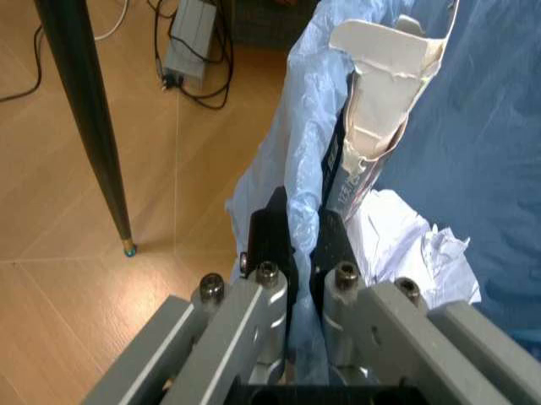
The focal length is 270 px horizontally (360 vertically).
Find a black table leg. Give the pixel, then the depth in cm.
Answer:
(89,126), 40.0 cm

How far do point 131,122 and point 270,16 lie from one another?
0.559 metres

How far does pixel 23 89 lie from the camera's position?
2.744ft

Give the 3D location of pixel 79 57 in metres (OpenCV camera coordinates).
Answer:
(-0.224, -0.130, 0.321)

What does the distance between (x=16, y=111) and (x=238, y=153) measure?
0.671m

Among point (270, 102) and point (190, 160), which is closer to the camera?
point (190, 160)

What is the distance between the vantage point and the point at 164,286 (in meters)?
0.778

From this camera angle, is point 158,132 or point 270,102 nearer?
point 158,132

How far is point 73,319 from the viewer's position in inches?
28.03

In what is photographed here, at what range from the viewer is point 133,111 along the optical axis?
0.894m

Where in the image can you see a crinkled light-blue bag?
(456, 161)

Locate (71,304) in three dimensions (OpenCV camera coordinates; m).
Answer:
(-0.523, 0.198, 0.720)

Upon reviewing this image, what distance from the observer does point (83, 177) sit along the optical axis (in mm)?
808

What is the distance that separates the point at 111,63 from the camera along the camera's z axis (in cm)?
92.0

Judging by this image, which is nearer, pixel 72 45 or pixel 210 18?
pixel 72 45

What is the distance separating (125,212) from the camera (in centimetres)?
60.8

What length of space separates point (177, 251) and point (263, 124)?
44.1cm

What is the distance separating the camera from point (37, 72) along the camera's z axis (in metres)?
0.858

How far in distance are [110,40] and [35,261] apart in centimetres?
58.6
